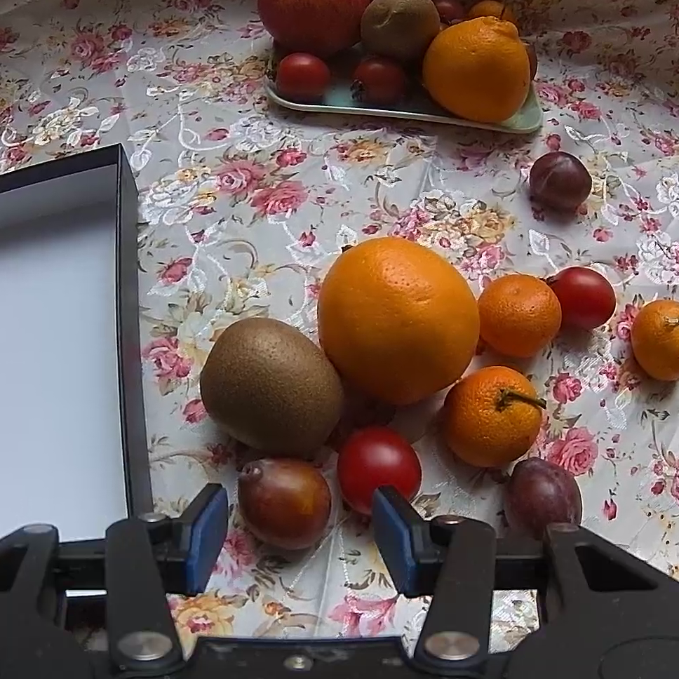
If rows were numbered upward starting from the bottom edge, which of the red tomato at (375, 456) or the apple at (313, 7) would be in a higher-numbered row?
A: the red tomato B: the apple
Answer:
B: the apple
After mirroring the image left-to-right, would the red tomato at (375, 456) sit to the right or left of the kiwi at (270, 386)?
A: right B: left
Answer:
B: left
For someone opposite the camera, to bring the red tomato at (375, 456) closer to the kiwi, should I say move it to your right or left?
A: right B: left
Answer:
A: right
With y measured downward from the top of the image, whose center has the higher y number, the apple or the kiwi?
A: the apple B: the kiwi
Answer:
B: the kiwi
